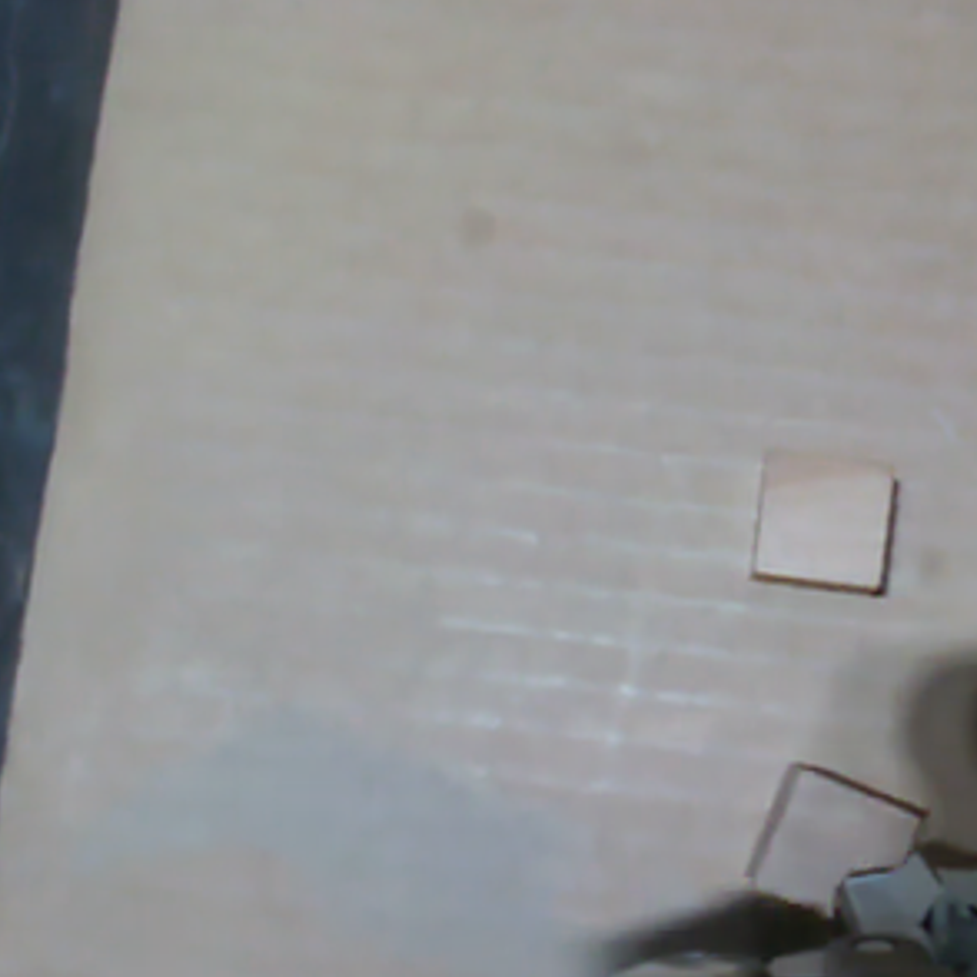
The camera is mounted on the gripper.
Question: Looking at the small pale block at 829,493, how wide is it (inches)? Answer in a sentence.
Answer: Measured across, the small pale block at 829,493 comes to 0.8 inches.

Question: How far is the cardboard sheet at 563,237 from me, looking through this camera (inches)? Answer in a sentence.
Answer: The cardboard sheet at 563,237 appears at a camera distance of 10.1 inches.

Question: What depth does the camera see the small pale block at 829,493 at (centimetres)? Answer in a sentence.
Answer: The small pale block at 829,493 is at a depth of 23.4 centimetres.

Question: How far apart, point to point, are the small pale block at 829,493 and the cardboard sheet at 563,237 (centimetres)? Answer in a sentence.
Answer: The distance separating the small pale block at 829,493 and the cardboard sheet at 563,237 is roughly 6.6 centimetres.

